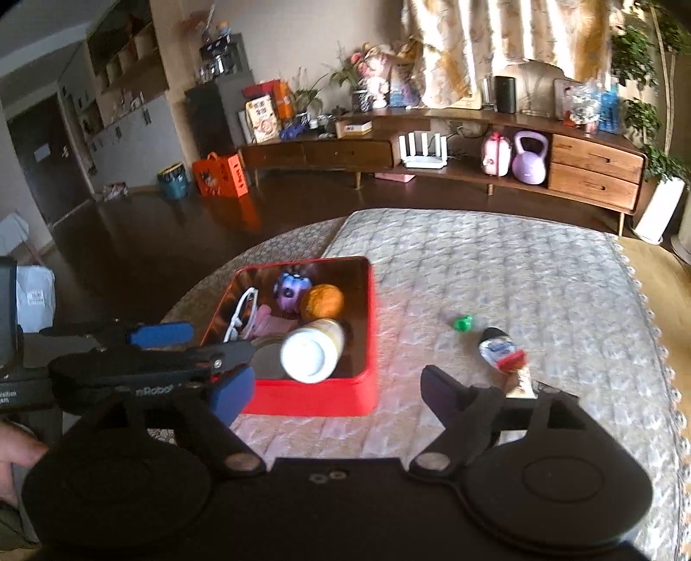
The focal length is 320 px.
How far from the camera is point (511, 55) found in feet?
3.635

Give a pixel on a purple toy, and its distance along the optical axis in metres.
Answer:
(294, 291), 0.383 metres

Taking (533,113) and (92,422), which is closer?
(92,422)

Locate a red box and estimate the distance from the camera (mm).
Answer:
(372,324), 306 mm

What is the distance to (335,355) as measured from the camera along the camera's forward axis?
25.0cm

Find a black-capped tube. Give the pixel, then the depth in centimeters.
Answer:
(497,345), 31.3 centimeters

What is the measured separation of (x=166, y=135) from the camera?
2.349 metres

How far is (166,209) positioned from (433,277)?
2.700 metres

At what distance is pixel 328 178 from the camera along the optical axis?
213.0cm

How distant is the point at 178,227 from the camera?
2.081m

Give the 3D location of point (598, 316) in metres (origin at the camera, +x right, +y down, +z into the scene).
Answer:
(0.345, 0.029, 0.325)

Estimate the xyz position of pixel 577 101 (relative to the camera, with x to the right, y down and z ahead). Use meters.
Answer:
(1.127, -0.916, 0.995)

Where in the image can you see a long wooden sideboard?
(475,156)

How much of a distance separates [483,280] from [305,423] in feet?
0.985

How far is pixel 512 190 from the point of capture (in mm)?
1626

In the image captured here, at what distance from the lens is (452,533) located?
3.8 cm

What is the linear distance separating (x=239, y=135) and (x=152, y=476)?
7.981 feet

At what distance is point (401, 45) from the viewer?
135.8cm

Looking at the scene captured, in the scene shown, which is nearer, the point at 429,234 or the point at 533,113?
the point at 429,234

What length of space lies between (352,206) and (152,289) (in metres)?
1.210

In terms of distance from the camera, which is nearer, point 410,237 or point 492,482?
point 492,482
